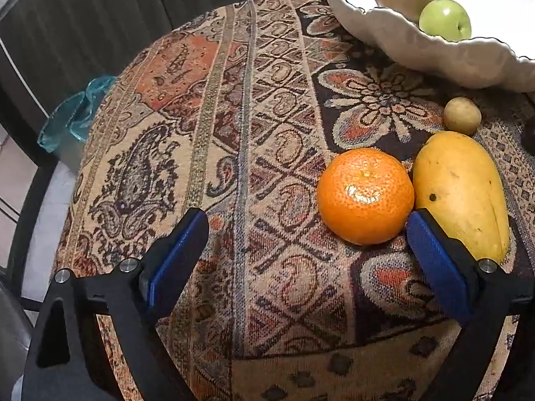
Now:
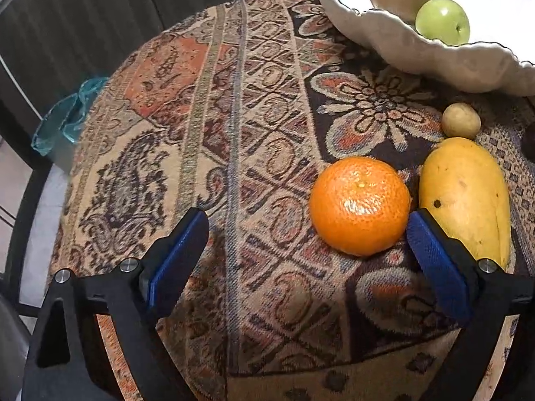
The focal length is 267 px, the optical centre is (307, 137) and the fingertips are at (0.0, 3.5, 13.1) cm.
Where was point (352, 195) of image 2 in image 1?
[356, 184]
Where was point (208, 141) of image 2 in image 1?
[219, 132]
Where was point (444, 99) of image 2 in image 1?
[445, 95]
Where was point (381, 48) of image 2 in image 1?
[385, 46]
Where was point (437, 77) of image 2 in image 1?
[438, 73]
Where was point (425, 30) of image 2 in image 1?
[428, 29]
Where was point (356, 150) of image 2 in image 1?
[361, 141]
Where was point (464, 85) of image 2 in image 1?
[465, 80]
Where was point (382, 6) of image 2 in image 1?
[386, 6]
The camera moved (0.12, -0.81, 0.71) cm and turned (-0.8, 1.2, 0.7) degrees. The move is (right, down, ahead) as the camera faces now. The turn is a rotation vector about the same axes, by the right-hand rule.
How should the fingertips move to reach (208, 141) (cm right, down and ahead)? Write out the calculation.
In image 1: (219, 132)
Lens distortion: small
Corrected for the turn = (219, 132) rotated by (0.8, -1.2, -0.7) degrees = (213, 129)
Disparity in y = 129 - 141 = -12 px
Pixels from centre = 129 - 137 = -8 px
Depth = (focal length * move down - pixels from centre * move ahead) / disparity = (267 * (-0.81) - (-8) * 0.71) / (-12) = (-216.27 - (-5.68)) / (-12) = -210.59 / (-12) = 17.5 cm
Right of the camera ~ -6.8 cm
Down from the camera ~ 0.3 cm
Offset = (right, down, depth) - fingertips = (-6.8, 0.3, 17.5) - (0.0, 3.5, 13.1) = (-6.8, -3.2, 4.4) cm
Between the fingers? no
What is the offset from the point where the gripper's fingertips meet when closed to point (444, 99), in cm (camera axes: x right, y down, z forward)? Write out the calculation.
In image 1: (445, 95)
Lens distortion: too large to triangulate
Depth ~ 18.0 cm
Right of the camera ~ 10.3 cm
Down from the camera ~ -2.8 cm
Offset = (right, down, depth) - fingertips = (10.3, -2.8, 18.0) - (0.0, 3.5, 13.1) = (10.3, -6.3, 4.9) cm
Between the fingers? no
